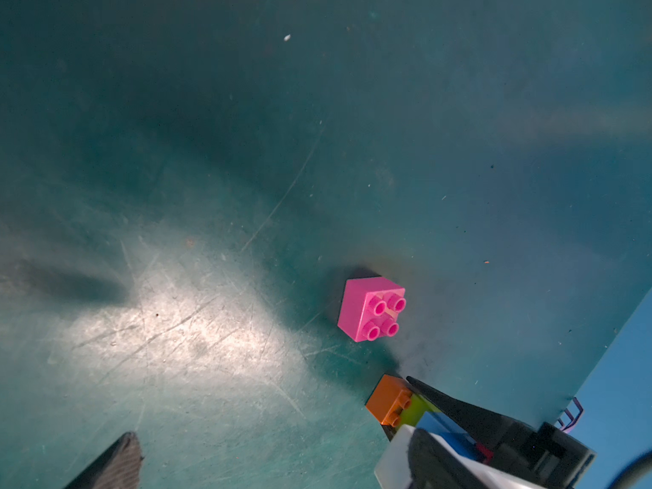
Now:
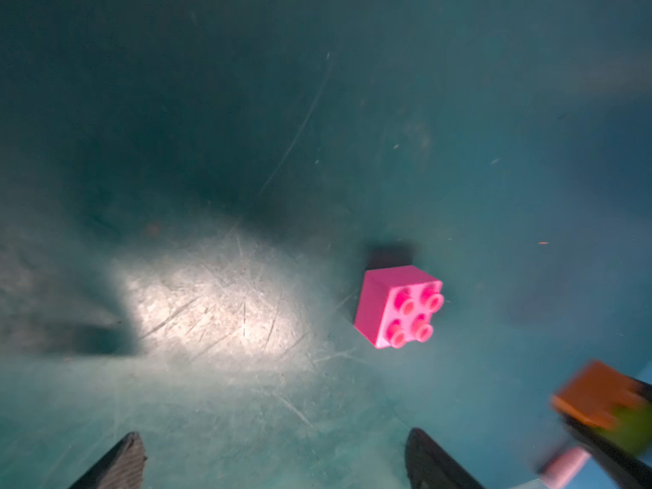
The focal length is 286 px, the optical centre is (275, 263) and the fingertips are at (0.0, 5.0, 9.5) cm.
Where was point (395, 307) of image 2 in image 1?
[370, 309]
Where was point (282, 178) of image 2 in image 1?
[285, 207]
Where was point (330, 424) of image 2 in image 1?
[317, 414]
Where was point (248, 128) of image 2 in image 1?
[262, 171]
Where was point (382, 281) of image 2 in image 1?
[359, 288]
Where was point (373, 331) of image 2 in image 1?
[353, 329]
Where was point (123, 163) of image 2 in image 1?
[174, 193]
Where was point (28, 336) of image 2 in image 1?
[87, 323]
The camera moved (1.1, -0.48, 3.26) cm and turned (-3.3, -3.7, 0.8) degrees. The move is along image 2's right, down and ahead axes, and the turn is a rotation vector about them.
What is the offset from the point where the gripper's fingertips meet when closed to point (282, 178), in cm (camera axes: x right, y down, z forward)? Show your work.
Match in image 1: (285, 207)
Lens distortion: small
Without the rotation = (285, 207) rotated by (3.3, 3.7, -0.8) degrees = (303, 189)
Shift in x = 303 − 282 = 21 px
Pixels from centre = 303 − 275 = 28 px
Depth = (focal length × move right − pixels from centre × move ahead) / shift = (286 × 1.1 − 28 × 3.26) / 21 = (314.6 − 91.28) / 21 = 223.32 / 21 = 10.6 cm
Right of the camera ≈ 0.3 cm
Down from the camera ≈ -3.0 cm
Offset = (right, down, depth) − fingertips = (0.3, -3.0, 10.6) − (0.0, 5.0, 9.5) = (0.3, -8.0, 1.1) cm
Between the fingers? no
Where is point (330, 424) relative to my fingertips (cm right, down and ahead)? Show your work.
Match in image 1: (317, 414)
Lens distortion: small
Without the rotation = (317, 414) rotated by (3.3, 3.7, -0.8) degrees = (337, 394)
Shift in y = 394 − 424 = -30 px
Pixels from centre = 394 − 263 = 131 px
Depth = (focal length × move down − pixels from centre × move ahead) / shift = (286 × (-0.48) − 131 × 3.26) / (-30) = (-137.28 − 427.06) / (-30) = -564.34 / (-30) = 18.8 cm
Right of the camera ≈ 3.7 cm
Down from the camera ≈ 9.9 cm
Offset = (right, down, depth) − fingertips = (3.7, 9.9, 18.8) − (0.0, 5.0, 9.5) = (3.7, 4.9, 9.3) cm
Between the fingers? no
